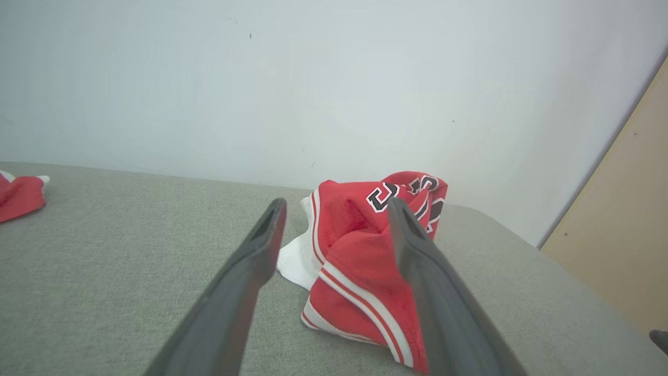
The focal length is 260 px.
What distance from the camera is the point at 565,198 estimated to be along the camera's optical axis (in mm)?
1064

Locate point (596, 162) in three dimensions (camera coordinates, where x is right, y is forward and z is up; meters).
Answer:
(1.045, 0.966, 0.145)

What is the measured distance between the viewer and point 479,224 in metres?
0.59

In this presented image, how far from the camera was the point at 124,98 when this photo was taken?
1.530ft

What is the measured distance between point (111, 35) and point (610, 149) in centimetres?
150.3

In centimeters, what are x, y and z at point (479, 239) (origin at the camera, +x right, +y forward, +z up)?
(28.7, 49.8, -8.1)

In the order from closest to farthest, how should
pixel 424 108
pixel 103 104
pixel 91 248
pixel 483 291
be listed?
1. pixel 91 248
2. pixel 483 291
3. pixel 103 104
4. pixel 424 108

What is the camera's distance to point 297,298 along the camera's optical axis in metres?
0.25

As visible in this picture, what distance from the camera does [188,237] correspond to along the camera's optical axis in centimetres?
27.7

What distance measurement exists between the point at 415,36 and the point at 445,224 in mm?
441

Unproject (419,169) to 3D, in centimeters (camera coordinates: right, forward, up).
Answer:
(25.1, 75.3, 8.5)

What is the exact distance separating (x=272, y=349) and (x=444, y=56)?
2.355ft

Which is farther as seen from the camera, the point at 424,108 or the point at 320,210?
the point at 424,108

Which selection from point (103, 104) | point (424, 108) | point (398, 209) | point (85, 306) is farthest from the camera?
point (424, 108)

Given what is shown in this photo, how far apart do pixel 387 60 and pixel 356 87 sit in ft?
0.31

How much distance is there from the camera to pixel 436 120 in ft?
2.31

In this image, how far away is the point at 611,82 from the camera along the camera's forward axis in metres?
0.84

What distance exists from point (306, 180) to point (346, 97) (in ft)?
0.74

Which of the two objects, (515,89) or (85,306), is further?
(515,89)

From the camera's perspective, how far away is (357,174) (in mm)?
700

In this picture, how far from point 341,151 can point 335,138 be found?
0.123ft

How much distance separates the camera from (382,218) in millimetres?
218

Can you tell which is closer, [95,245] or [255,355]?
[255,355]
